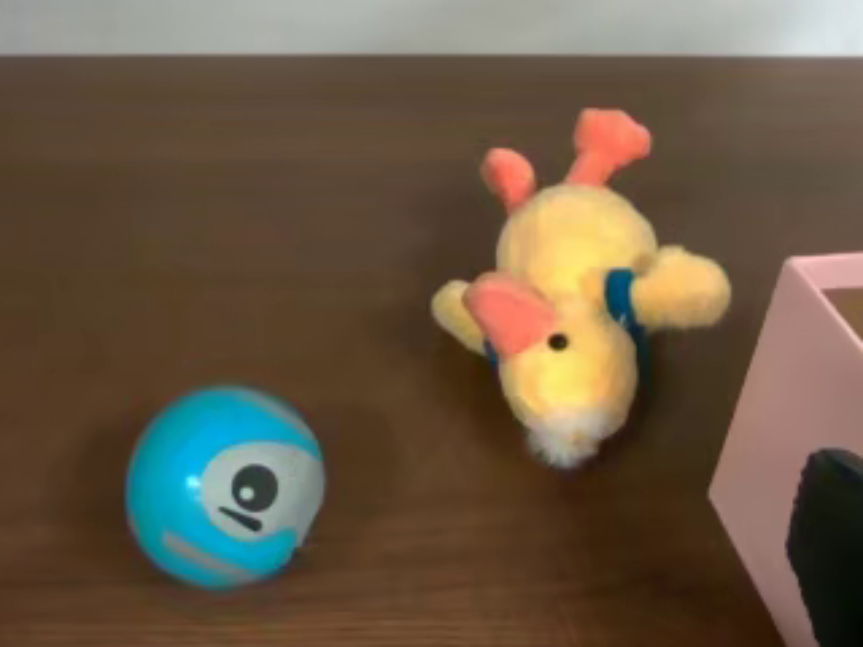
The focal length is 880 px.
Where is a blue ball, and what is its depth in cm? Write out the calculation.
Position in the image: (225, 478)
Opposite edges: (225, 389), (225, 586)
Size in the image = 586 - 389 = 197 px
Real size ~ 5.5 cm
Distance = focal length * real size / size in the image = 880 * 5.5 / 197 = 24.6 cm
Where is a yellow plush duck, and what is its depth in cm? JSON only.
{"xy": [589, 287], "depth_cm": 32.7}
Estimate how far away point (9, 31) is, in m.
0.598
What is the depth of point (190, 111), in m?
0.542
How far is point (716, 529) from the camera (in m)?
0.292
